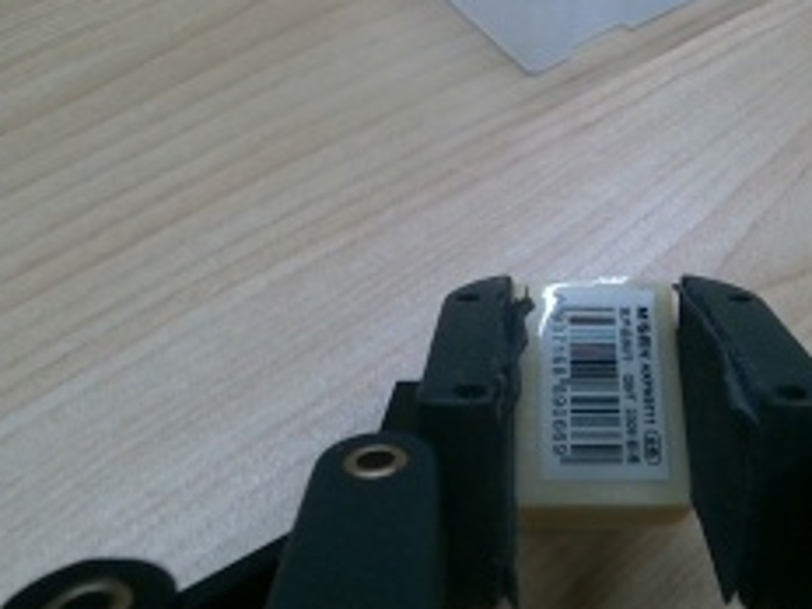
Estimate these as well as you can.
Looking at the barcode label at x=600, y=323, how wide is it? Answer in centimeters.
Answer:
~1.4 centimeters
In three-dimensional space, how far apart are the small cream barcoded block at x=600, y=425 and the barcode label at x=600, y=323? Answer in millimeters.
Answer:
~16 millimeters
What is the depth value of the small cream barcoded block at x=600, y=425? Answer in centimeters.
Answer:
~9.4 centimeters
